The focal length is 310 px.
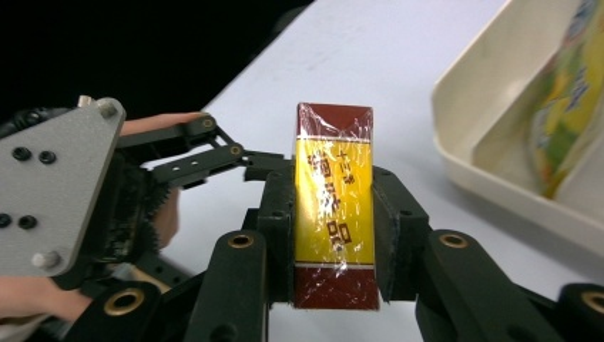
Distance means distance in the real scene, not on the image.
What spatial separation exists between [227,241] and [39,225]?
0.08 meters

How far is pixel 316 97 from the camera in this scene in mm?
394

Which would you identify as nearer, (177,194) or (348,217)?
(348,217)

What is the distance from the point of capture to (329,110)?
4.25 inches

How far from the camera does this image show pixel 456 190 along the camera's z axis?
25.8 centimetres

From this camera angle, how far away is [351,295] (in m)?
0.09

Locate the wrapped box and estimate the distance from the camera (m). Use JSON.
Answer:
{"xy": [335, 198], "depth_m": 0.095}

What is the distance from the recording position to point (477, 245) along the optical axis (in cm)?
6.8

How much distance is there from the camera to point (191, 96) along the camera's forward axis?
1404 mm

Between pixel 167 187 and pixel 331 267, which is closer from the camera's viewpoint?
pixel 331 267

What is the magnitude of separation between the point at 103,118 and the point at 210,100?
145.5 centimetres

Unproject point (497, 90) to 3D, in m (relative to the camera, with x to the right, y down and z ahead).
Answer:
(0.174, -0.072, 0.270)

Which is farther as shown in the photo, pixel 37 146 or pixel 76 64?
pixel 76 64

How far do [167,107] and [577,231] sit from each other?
1.41 meters

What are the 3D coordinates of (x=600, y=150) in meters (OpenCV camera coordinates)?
(0.221, -0.016, 0.226)

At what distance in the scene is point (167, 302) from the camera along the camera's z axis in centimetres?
6.2

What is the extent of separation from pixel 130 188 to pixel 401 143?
0.24 metres

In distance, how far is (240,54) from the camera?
1.50m
